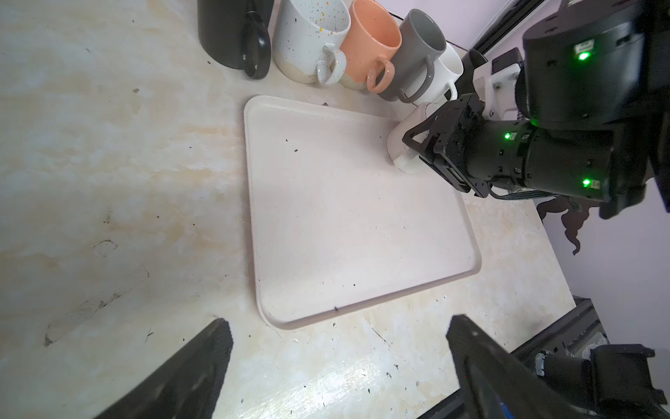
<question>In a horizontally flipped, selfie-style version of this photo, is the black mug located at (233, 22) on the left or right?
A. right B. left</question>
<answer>A</answer>
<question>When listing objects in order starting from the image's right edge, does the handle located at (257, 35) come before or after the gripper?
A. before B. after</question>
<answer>B</answer>
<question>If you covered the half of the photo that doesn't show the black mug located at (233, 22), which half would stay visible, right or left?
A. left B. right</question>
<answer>A</answer>
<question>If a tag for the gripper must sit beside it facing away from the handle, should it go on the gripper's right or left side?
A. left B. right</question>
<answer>B</answer>
